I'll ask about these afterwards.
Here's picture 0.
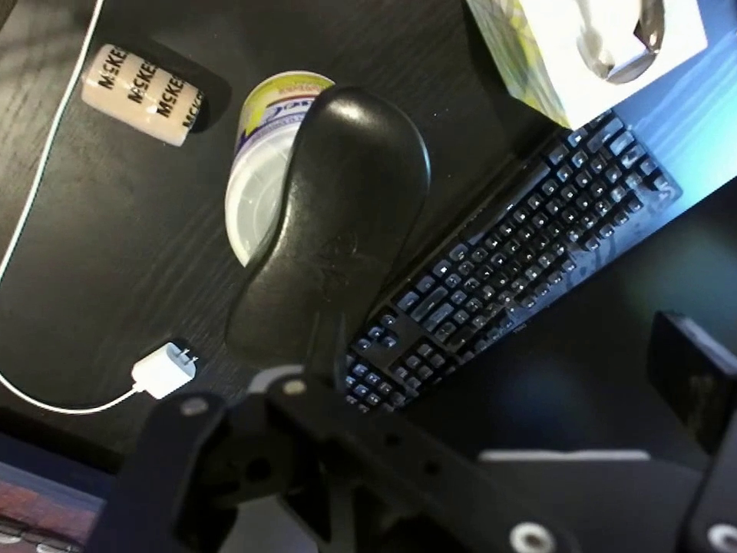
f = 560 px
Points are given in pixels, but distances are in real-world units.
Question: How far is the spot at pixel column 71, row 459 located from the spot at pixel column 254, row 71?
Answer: 18.5 inches.

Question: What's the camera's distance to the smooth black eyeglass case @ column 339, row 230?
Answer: 11.2 inches.

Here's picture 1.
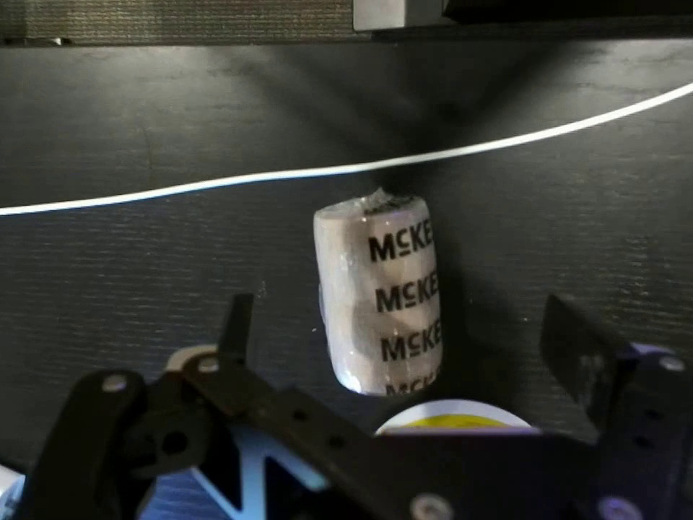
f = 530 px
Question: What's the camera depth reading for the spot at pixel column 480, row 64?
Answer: 9.4 inches.

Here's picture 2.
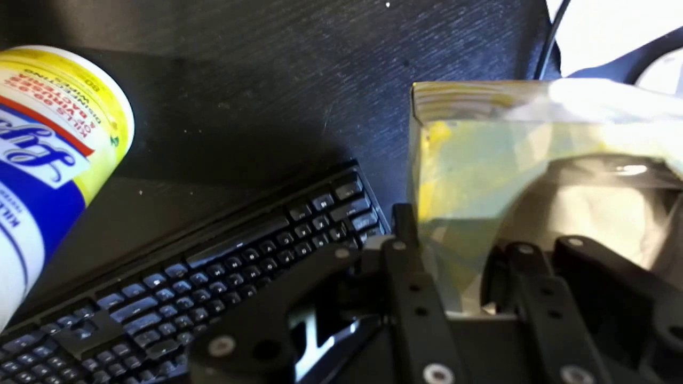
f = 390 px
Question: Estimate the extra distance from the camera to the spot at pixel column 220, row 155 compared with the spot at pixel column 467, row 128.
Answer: 9.4 inches.

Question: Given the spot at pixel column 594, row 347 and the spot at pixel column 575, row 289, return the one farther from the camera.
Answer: The spot at pixel column 575, row 289.

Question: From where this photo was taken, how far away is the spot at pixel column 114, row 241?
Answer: 15.2 inches.

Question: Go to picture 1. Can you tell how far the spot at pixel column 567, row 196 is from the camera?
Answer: 9.8 inches.

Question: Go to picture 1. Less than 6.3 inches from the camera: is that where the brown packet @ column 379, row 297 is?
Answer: No.

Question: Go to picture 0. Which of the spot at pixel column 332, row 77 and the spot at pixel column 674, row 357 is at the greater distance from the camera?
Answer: The spot at pixel column 332, row 77.

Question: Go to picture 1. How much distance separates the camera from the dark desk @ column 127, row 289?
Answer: 11.0 inches.

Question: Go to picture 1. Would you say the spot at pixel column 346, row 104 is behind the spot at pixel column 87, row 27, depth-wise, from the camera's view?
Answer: No.

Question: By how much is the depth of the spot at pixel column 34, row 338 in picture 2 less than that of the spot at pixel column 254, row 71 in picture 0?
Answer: 3.7 inches.

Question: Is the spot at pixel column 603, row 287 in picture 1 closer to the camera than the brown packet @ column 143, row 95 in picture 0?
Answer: Yes.

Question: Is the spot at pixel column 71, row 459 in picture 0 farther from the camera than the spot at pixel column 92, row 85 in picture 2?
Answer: Yes.

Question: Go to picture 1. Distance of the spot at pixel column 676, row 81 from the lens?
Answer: 9.2 inches.

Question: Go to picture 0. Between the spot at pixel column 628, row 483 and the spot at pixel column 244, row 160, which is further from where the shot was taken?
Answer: The spot at pixel column 244, row 160.

